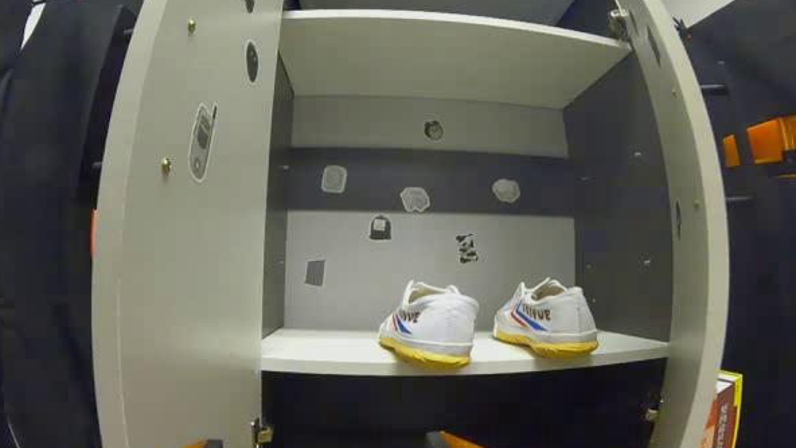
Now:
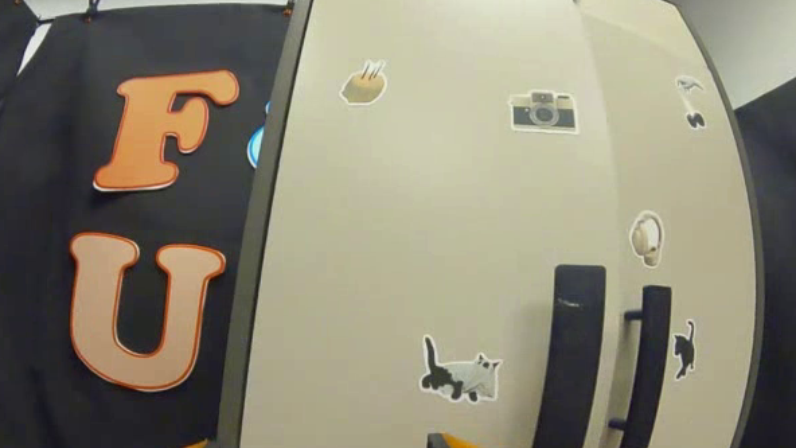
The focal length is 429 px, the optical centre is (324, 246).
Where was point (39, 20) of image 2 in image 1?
[34, 1]
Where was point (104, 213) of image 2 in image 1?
hidden
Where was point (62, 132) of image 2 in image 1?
[69, 94]
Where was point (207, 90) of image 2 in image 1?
hidden
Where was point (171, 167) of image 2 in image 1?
hidden
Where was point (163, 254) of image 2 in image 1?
hidden
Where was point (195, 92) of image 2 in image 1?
hidden
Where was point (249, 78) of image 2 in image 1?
hidden
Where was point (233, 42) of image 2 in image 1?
hidden
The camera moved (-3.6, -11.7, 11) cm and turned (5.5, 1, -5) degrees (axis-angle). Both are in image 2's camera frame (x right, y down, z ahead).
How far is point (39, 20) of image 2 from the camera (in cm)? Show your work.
In image 1: (34, 1)
Lens distortion: too large to triangulate
Estimated depth ≈ 88.6 cm
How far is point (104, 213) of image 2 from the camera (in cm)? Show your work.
In image 1: hidden, so can't triangulate
Estimated depth ≈ 78.0 cm
